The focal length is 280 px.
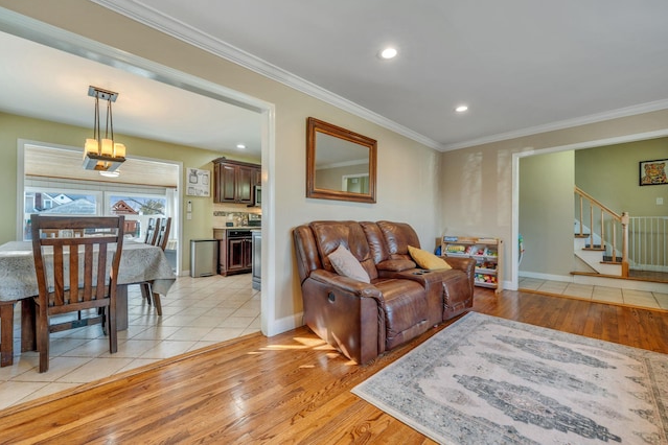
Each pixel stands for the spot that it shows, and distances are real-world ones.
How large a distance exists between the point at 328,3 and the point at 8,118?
4593 millimetres

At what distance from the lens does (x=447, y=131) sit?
4225mm

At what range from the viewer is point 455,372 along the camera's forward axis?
1902 millimetres

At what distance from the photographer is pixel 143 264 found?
8.38 feet

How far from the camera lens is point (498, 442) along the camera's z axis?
1.30 meters

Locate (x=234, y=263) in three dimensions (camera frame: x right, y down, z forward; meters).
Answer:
(-1.90, 0.79, 5.26)

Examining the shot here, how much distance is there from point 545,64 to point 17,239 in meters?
6.37

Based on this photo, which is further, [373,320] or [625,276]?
[625,276]

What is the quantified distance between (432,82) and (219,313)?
132 inches

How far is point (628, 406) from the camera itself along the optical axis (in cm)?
155

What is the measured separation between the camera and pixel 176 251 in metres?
5.64

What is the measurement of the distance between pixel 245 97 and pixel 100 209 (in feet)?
16.7

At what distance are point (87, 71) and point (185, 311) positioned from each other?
8.52ft

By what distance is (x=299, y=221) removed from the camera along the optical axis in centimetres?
281

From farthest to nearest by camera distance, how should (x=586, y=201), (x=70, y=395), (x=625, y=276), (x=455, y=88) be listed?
(x=586, y=201) > (x=625, y=276) > (x=455, y=88) > (x=70, y=395)

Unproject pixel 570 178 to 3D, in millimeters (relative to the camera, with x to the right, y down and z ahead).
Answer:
(3985, -747, 4649)

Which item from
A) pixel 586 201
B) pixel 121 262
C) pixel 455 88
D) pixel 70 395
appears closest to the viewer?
pixel 70 395

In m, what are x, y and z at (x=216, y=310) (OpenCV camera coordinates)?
(-1.36, 1.03, 3.20)

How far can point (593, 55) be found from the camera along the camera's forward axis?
229cm

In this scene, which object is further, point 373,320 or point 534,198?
point 534,198

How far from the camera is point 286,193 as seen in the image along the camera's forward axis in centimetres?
269

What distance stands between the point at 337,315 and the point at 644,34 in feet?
10.2

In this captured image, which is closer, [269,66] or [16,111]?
[269,66]
